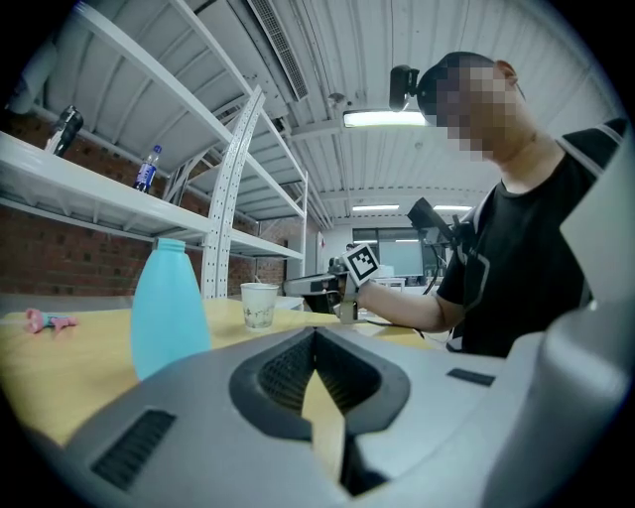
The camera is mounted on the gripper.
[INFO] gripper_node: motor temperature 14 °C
Prompt: which is deeper the surface at x=298, y=170 or the cup near x=259, y=305
Format: JSON
Response: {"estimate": "surface at x=298, y=170"}

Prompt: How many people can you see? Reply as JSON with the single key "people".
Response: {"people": 1}

Prompt: What is the true 3D distance from the cup near x=259, y=305 to the surface at x=224, y=213? (Unit: cm) Format: JSON
Response: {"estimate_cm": 47.1}

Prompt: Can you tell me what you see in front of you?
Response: A person in a black T-shirt stands by a table with a yellow top holding a light blue bottle, a paper cup and a small pink item, with white metal shelves behind it.

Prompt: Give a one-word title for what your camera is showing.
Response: Workshop

Prompt: Depth estimate for the surface at x=404, y=132, please. (Unit: cm) Format: JSON
Response: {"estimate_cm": 164.8}

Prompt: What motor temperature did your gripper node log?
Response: The logged motor temperature was 14 °C.

